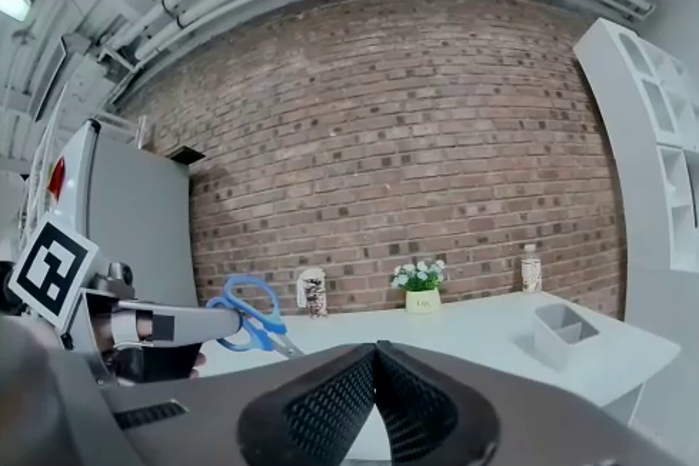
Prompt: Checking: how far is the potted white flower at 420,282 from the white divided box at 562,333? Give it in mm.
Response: around 444 mm

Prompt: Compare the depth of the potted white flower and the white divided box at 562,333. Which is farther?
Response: the potted white flower

